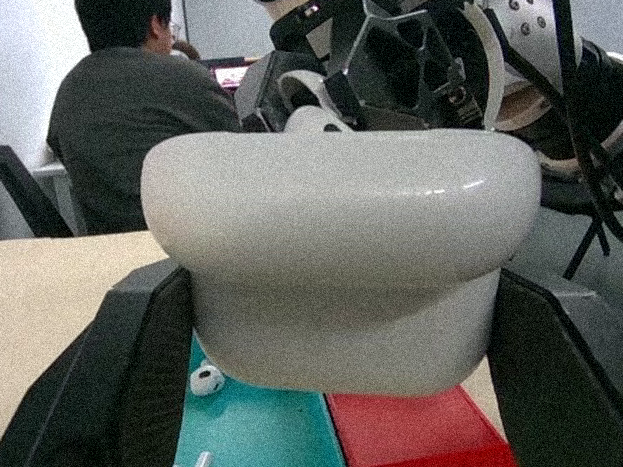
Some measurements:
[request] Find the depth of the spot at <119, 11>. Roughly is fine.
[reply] Approx. 102 cm.
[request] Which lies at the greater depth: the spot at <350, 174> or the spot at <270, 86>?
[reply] The spot at <270, 86>.
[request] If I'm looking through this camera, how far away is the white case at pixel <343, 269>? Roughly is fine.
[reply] Approx. 8 cm.
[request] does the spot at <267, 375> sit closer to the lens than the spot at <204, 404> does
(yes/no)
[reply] Yes.
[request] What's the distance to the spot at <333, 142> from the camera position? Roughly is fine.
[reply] Approx. 8 cm.
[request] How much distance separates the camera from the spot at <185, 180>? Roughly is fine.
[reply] Approx. 8 cm.
